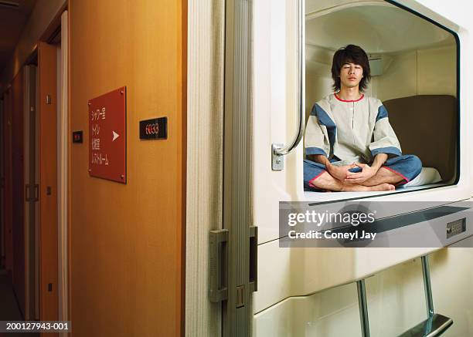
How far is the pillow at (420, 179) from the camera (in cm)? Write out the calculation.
Endpoints: (403, 185), (442, 179)
Real size ≈ 12.9 cm
Apparent size = √((442 − 403)² + (185 − 179)²) = 39 px
Focal length ≈ 380 px
Depth = focal length × real size ÷ apparent size = 380 × 12.9 ÷ 39 = 125.7 cm
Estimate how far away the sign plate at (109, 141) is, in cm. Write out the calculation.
Endpoints: (122, 86), (121, 184)
Real size ≈ 33.3 cm
Apparent size = √((122 − 121)² + (184 − 86)²) = 98 px
Depth = focal length × real size ÷ apparent size = 380 × 33.3 ÷ 98 = 129.1 cm
